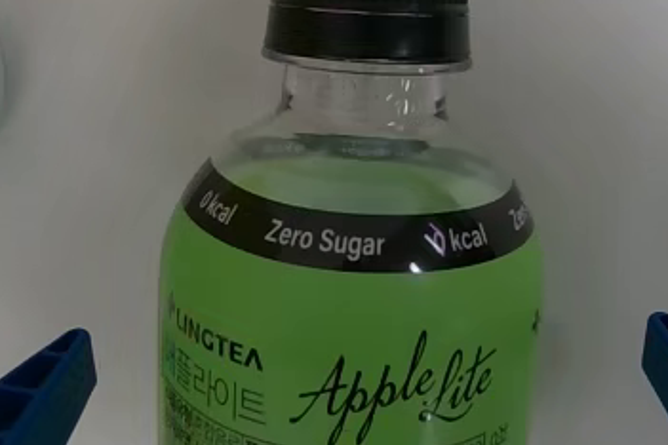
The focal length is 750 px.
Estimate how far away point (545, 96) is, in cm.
14.9
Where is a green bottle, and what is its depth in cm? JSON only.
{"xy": [349, 329], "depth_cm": 9.5}
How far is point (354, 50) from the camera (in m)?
0.104
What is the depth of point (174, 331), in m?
0.108
